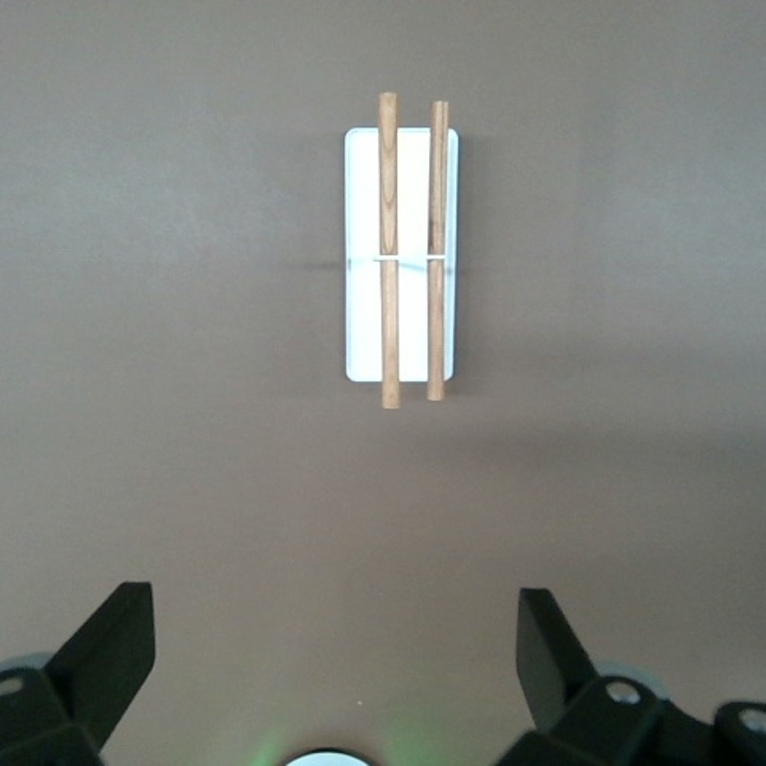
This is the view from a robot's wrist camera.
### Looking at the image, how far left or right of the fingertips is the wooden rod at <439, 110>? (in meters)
right 0.060m

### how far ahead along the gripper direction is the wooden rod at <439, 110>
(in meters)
0.344m

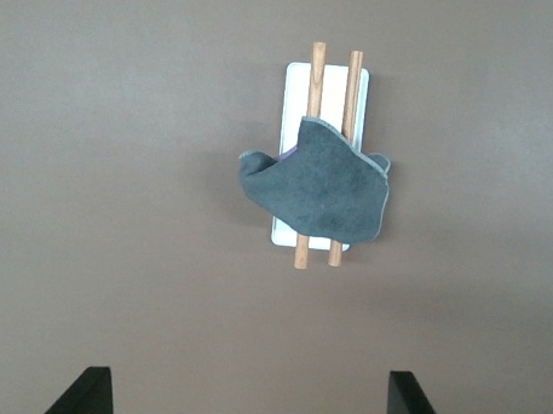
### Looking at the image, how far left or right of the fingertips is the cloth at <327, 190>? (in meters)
right 0.059m

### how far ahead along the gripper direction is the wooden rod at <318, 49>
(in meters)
0.340m

